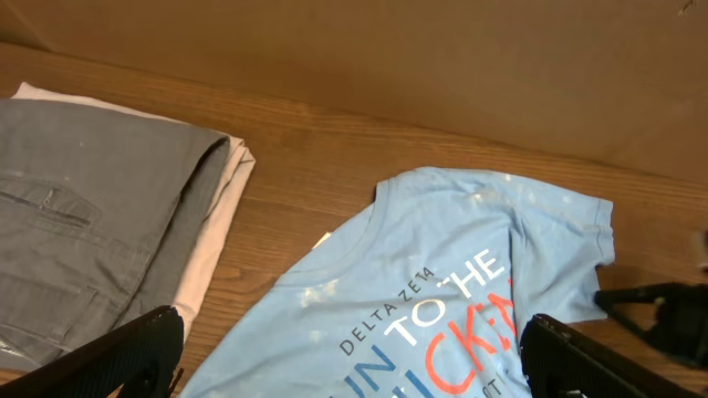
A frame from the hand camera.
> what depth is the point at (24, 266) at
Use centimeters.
32.3 cm
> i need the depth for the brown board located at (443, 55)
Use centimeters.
40.2 cm
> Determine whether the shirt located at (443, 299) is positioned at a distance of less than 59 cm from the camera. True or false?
True
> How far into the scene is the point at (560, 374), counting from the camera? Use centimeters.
7.9 cm
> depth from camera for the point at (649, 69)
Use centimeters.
37.4 cm
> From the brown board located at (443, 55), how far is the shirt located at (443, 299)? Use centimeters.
27.6 cm
